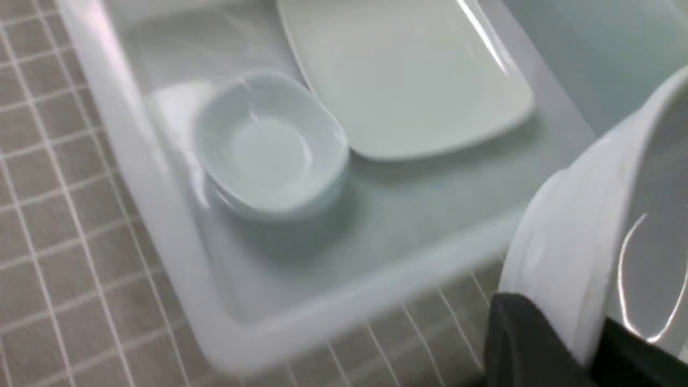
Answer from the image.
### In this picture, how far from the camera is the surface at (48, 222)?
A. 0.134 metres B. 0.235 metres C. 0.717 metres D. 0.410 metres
D

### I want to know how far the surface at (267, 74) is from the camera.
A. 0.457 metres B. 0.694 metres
A

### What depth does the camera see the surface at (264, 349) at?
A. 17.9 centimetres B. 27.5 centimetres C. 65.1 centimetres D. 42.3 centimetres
B

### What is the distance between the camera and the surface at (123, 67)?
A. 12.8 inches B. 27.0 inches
A

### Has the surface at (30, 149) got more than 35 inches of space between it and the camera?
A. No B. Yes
A

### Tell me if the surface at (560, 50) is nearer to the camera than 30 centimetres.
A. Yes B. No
B

